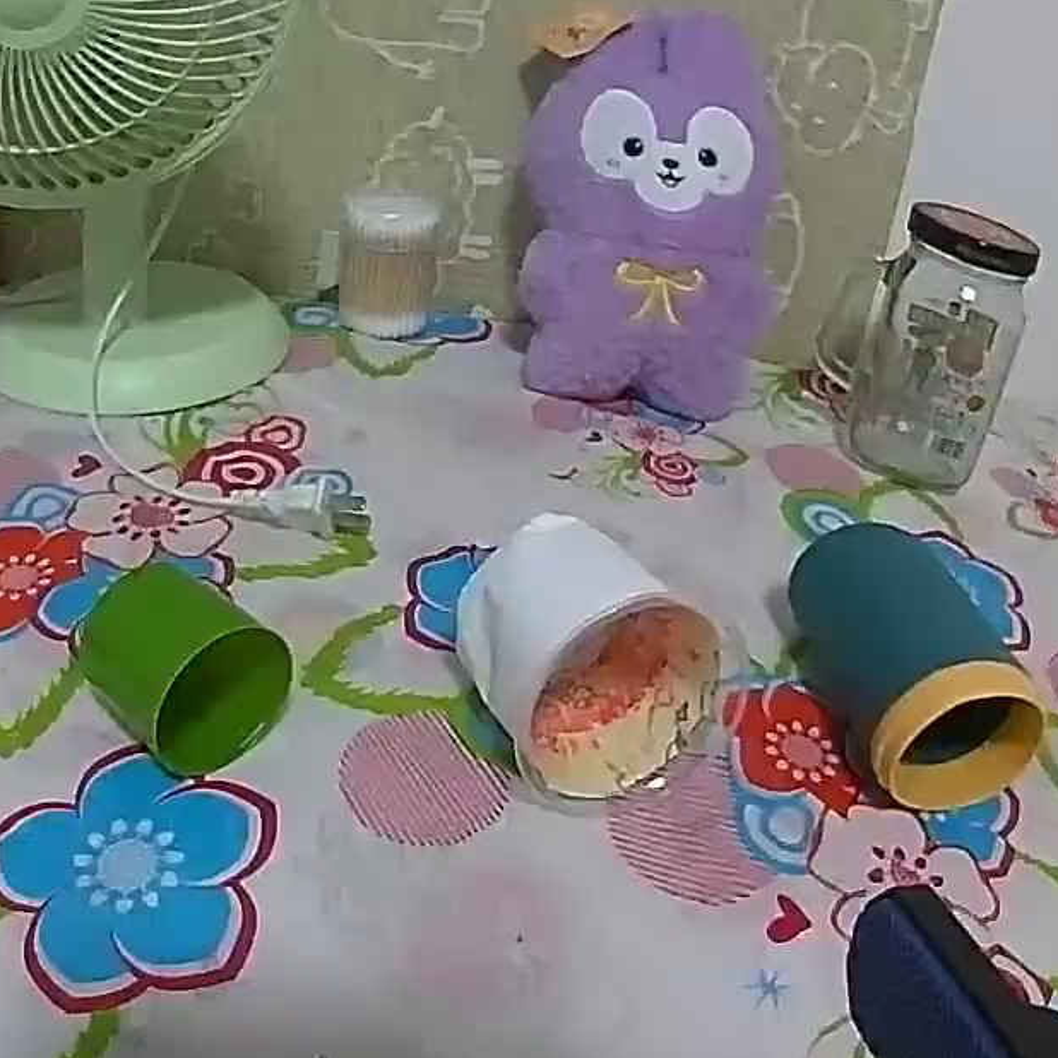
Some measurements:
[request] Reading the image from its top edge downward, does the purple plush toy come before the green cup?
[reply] yes
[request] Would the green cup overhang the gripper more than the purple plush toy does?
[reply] no
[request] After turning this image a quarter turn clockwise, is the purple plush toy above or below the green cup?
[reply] below
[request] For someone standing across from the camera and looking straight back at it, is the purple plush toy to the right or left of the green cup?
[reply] left
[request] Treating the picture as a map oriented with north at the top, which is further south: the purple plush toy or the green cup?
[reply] the green cup
